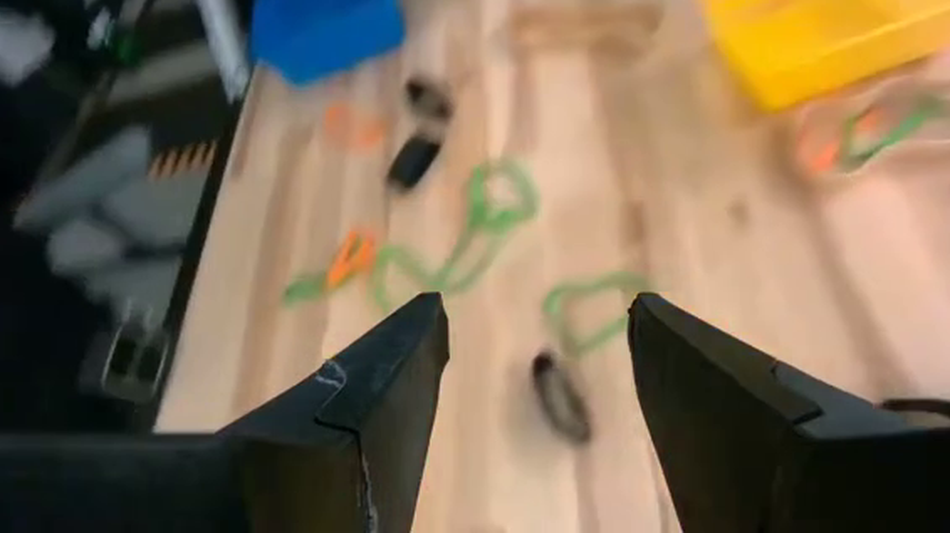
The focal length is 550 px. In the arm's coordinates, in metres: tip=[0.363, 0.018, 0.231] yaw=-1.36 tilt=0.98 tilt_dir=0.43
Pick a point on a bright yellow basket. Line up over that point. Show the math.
Bright yellow basket: pixel (845, 2)
Where the gripper would land: (651, 486)
Offset right in the image ≈ 0.199 m
Offset up in the image ≈ 0.329 m
Image right, in the arm's axes = (cos(yaw), sin(yaw)) = (cos(-1.36), sin(-1.36)) = (0.209, -0.978)
Image up, in the arm's axes = (-sin(yaw), cos(yaw)) = (0.978, 0.209)
Move = offset right · image right + offset up · image up = 0.199 · (0.209, -0.978) + 0.329 · (0.978, 0.209) = (0.363, -0.126) m
Target = tip + move = (0.363, 0.018) + (0.363, -0.126) = (0.726, -0.108) m
Distance to move = √(0.363² + (-0.126)²) = 0.384 m
Already lined up (within 0.02 m)? 0.384 ≥ 0.02, so no
